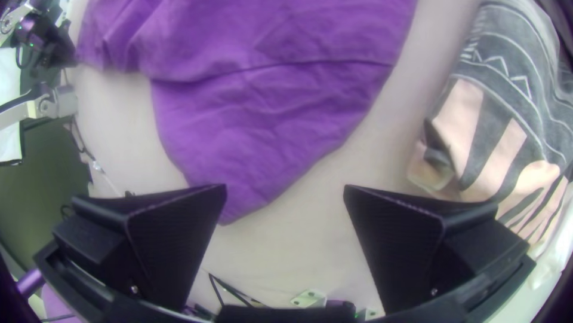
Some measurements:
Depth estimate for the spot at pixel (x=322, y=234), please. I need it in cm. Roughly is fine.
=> 16 cm or so.
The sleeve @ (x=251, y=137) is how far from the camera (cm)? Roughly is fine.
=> It's roughly 13 cm from the lens.
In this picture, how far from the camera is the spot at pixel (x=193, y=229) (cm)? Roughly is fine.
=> 7 cm.
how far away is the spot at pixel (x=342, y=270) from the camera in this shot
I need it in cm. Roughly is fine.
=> Looks like 17 cm.
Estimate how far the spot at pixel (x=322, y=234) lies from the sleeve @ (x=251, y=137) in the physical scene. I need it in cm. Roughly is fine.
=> Somewhere around 11 cm.
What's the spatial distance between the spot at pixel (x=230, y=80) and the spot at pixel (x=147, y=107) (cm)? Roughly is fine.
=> It's about 14 cm.
